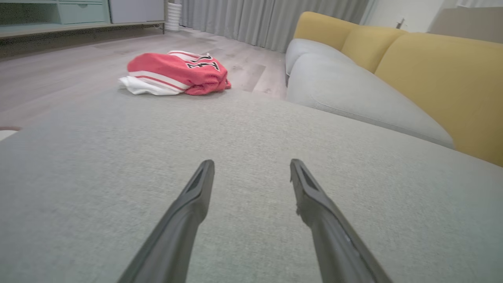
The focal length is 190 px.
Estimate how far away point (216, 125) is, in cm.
29.4
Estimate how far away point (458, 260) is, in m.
0.189
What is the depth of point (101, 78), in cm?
117.7
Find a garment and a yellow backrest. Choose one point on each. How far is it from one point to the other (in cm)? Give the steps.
Garment: at (178, 72), depth ~ 34.5 cm
Yellow backrest: at (442, 69), depth ~ 84.5 cm
Offset across the image ~ 104.1 cm
Depth offset = 84.5 - 34.5 = 50.0 cm
Straight-line distance = sqrt(offset across the image**2 + depth offset**2) = sqrt(104.1**2 + 50.0**2) = 115.5 cm
